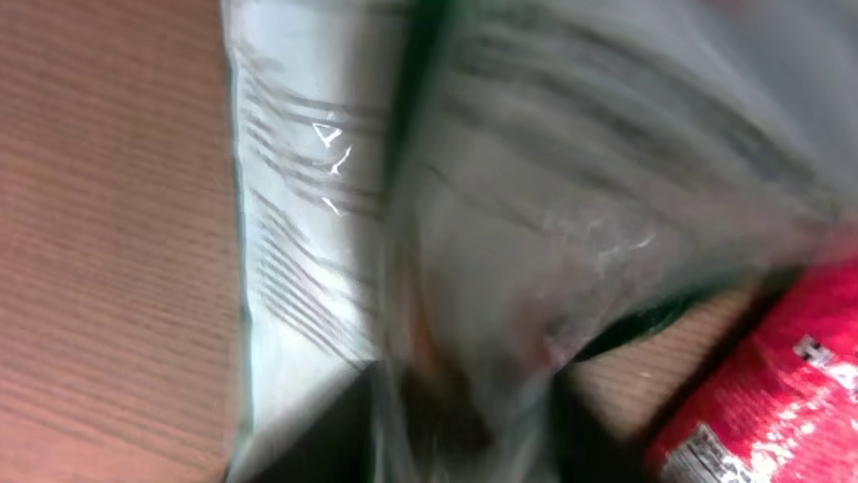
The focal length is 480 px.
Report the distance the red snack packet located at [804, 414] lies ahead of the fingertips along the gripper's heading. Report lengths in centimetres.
1.4
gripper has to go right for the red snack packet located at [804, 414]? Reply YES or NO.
YES
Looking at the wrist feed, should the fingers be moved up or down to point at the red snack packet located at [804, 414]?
down
